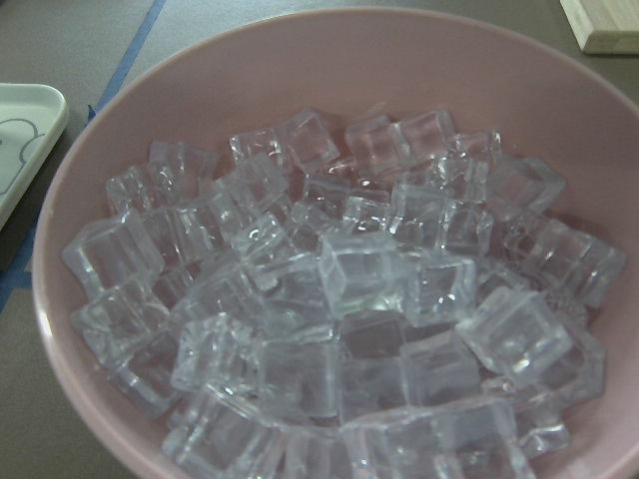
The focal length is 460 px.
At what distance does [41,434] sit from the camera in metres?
0.197

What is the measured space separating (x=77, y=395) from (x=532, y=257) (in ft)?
0.541

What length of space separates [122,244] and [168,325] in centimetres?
3.3

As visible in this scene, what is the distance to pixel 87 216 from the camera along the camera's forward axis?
161 mm

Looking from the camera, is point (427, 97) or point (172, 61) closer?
point (172, 61)

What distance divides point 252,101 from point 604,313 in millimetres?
169

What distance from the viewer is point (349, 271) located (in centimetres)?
13.3

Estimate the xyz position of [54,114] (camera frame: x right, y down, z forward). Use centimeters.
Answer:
(-17.9, -8.7, 31.3)

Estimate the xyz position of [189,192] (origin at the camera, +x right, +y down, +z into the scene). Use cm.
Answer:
(-5.5, -2.1, 19.4)

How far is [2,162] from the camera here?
0.289m

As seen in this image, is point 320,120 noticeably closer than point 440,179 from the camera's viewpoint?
No

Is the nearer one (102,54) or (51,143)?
(51,143)

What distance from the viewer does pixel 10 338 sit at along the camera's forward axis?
223 millimetres

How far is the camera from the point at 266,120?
8.79 inches

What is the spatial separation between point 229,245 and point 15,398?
123 mm

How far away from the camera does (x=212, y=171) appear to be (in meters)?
0.203

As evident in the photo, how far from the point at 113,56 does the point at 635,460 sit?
393 millimetres

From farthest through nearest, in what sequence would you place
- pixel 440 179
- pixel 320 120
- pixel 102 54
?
pixel 102 54 → pixel 320 120 → pixel 440 179

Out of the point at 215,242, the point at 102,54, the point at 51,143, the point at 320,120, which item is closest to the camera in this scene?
the point at 215,242

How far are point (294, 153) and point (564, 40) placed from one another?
26.8 centimetres

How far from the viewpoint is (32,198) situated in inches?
10.81

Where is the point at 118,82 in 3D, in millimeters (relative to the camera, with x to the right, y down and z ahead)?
(-147, -117, 338)

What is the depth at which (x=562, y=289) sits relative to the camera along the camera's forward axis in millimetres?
176
